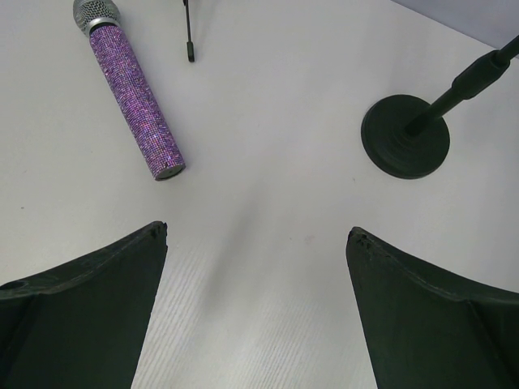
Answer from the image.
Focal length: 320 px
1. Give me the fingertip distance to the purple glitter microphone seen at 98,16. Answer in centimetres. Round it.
approx. 34 cm
